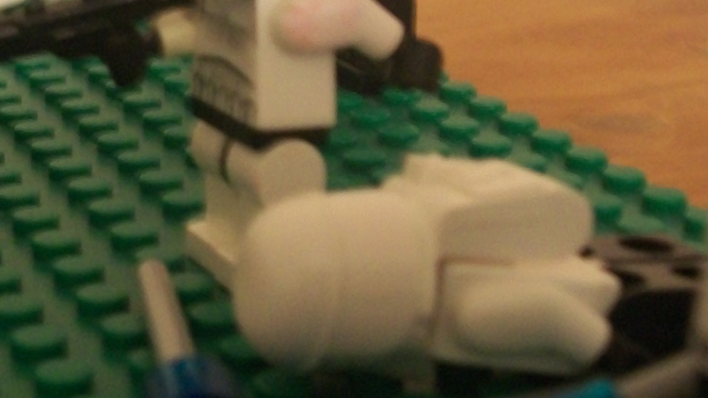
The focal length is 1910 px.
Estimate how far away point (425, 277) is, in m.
0.138
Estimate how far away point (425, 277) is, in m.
0.138
